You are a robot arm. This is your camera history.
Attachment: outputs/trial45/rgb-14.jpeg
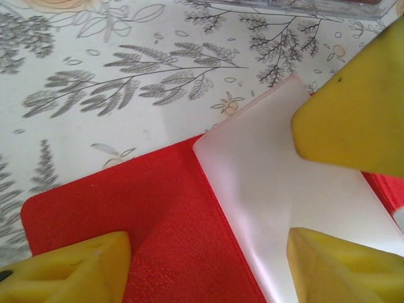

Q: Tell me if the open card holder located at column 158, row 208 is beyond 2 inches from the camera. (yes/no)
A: Yes
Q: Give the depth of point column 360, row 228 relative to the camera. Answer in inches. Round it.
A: Point column 360, row 228 sits about 5 inches away.
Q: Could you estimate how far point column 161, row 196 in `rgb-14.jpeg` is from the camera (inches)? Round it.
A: About 4 inches from the camera.
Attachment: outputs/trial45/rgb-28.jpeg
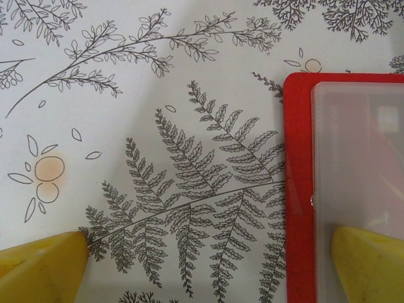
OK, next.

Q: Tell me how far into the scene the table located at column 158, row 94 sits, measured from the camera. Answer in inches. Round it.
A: I'd say 4 inches.
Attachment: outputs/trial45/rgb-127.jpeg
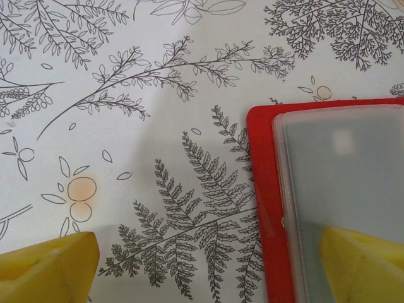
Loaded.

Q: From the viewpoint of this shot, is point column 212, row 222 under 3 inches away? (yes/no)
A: No
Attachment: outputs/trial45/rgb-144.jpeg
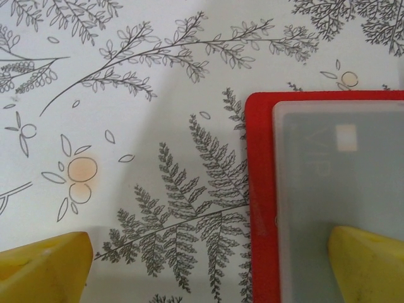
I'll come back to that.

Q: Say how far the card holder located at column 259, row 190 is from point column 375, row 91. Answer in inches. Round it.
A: About 3 inches, straight-line.
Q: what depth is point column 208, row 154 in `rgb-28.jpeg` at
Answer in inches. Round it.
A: It's about 4 inches away.
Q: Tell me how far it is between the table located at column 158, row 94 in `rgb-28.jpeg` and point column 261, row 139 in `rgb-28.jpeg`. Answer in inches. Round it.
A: 2 inches
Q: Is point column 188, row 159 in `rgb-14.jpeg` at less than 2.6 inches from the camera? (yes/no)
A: No
